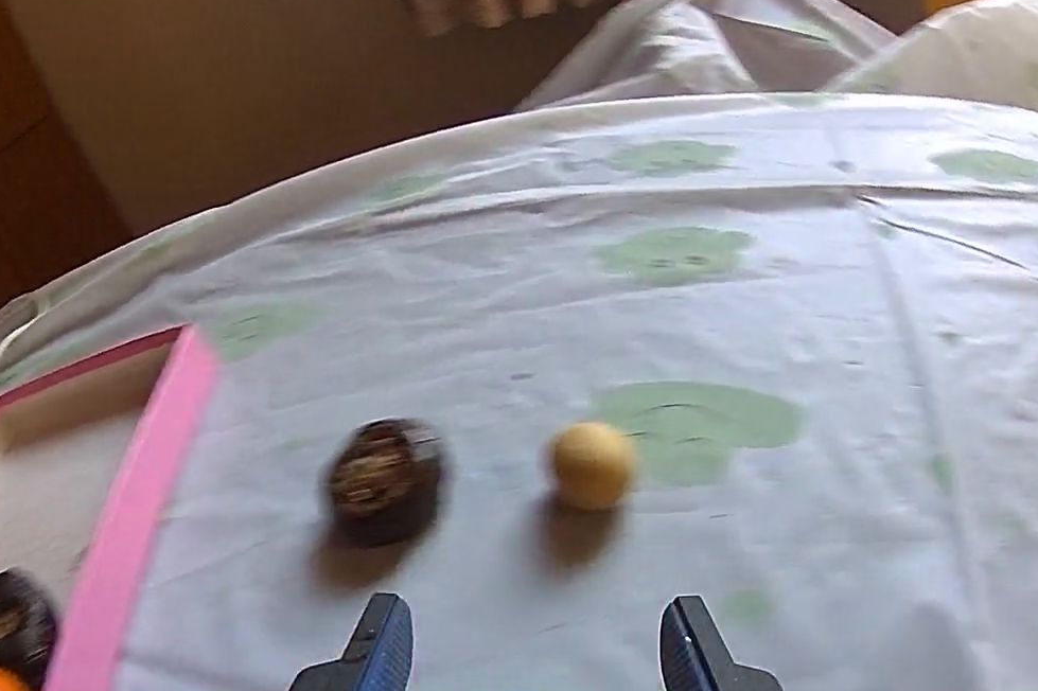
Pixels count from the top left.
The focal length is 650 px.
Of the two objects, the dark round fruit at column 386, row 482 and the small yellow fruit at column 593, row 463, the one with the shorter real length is the small yellow fruit.
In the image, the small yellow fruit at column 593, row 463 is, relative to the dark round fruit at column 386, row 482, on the right.
